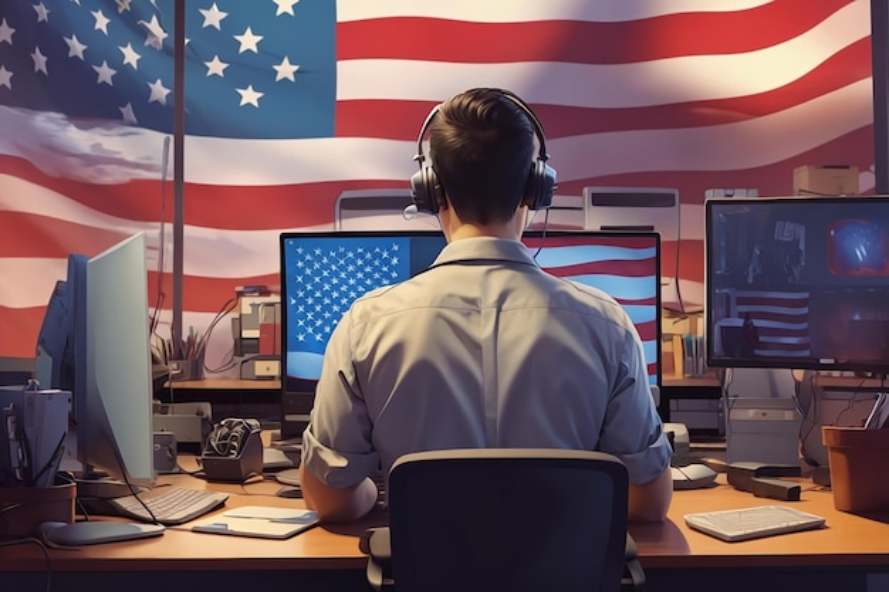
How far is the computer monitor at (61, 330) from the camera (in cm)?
184.5
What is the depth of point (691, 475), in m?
1.915
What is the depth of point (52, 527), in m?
1.498
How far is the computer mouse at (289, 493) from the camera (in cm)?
181.2
